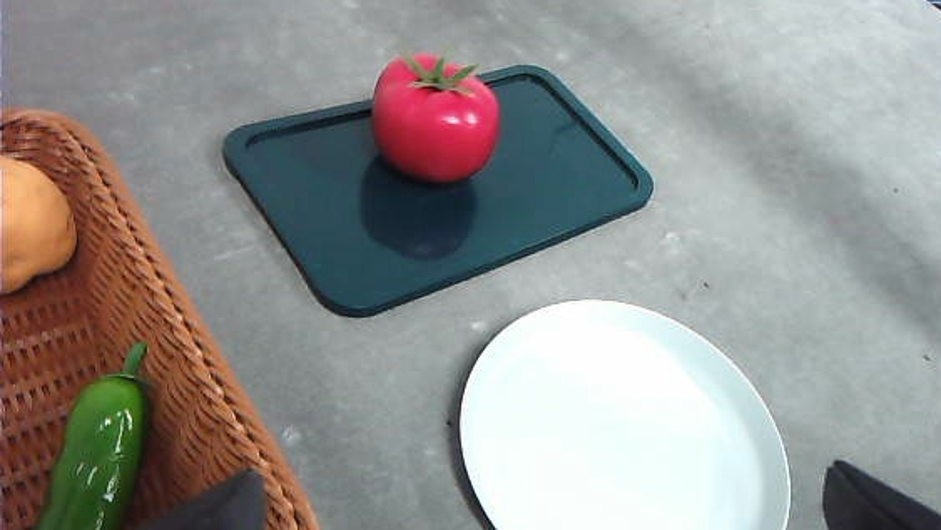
Would turning the camera to the left make the wicker basket located at (72, 325) drift toward the edge of the frame? Answer in JSON.
Answer:
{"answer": "no"}
With a barrier placed midway between the tomato located at (437, 112) and the green pepper located at (94, 472), which side of it in the image, left or right, would the arm reach to grab the green pepper located at (94, 472)? Answer in JSON.
Answer:
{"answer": "left"}
If a spotlight crossed the photo starting at the right edge, would it light the wicker basket located at (72, 325) before or after lighting the centre? Answer in JSON.
Answer:
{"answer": "after"}
